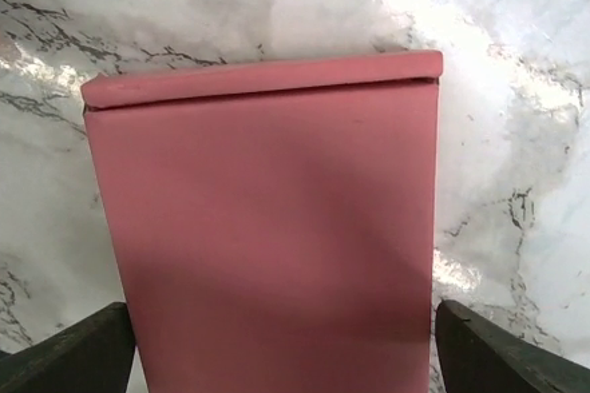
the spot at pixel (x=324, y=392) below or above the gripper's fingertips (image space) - Below.
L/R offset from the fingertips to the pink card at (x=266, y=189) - Left: 0.1 inches.
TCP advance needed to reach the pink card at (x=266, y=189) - 0.4 inches.
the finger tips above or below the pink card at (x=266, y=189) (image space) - Below.
